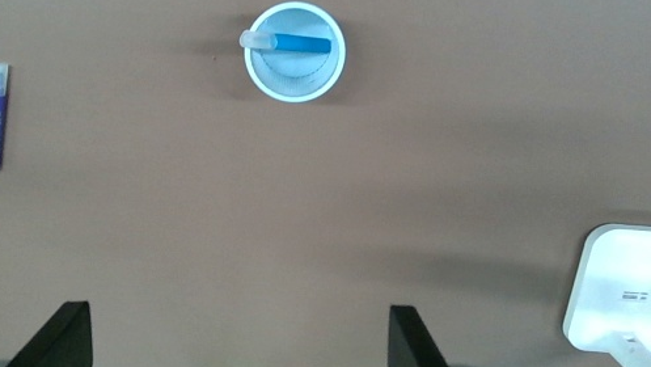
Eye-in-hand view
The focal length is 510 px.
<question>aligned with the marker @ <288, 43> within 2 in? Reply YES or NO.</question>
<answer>NO</answer>
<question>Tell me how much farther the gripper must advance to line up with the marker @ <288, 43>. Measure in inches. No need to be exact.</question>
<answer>I'd say 13 in.</answer>
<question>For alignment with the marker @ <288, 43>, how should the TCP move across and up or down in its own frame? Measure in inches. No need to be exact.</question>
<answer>Move 1 in to the right and 4 in up.</answer>
